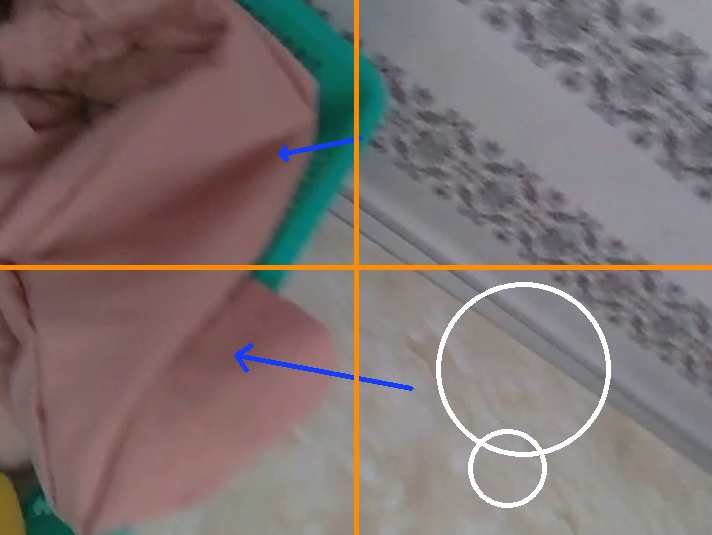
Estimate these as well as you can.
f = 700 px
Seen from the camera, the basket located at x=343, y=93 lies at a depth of 43 cm.
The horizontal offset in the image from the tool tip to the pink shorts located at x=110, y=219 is 11 cm left.
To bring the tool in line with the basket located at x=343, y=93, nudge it left.
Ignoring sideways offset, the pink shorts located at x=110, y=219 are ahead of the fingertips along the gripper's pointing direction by 20 cm.
